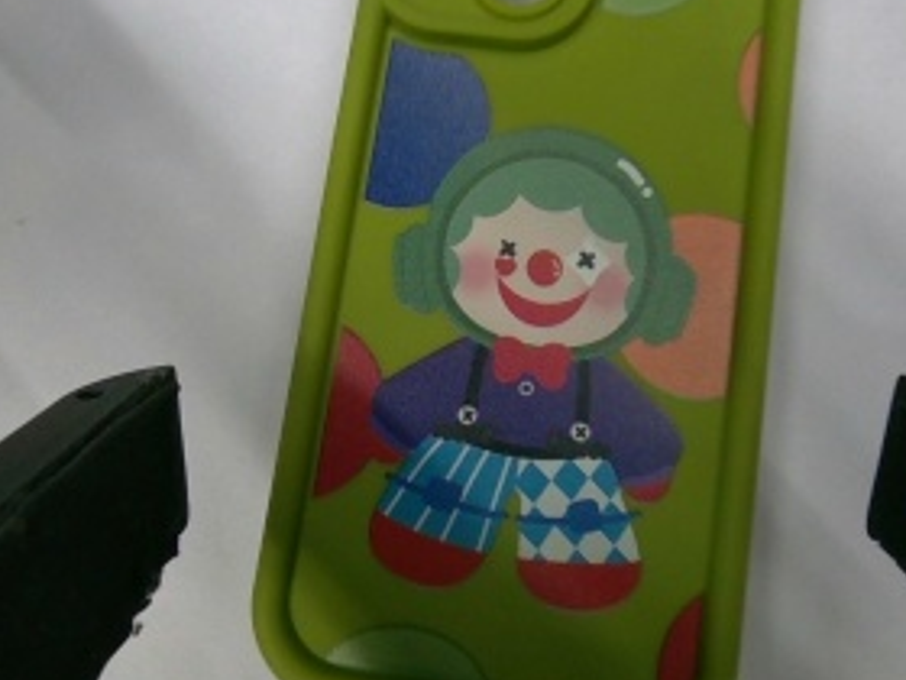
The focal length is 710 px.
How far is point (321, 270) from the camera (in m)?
0.12
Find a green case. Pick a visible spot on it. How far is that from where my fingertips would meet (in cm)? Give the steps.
Where the fingertips would meet: at (512, 378), depth ≈ 11.2 cm
Green case: at (499, 578), depth ≈ 10.8 cm
Forward = object depth - fingertip depth = 10.8 - 11.2 = -0.4 cm
Right of the fingertips ≈ -0.2 cm
Down from the fingertips ≈ 3.1 cm
Distance = √(forward² + right² + down²) = √((-0.4)² + (-0.2)² + 3.1²) = 3.1 cm
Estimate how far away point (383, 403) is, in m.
0.11
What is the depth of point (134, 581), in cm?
7.3
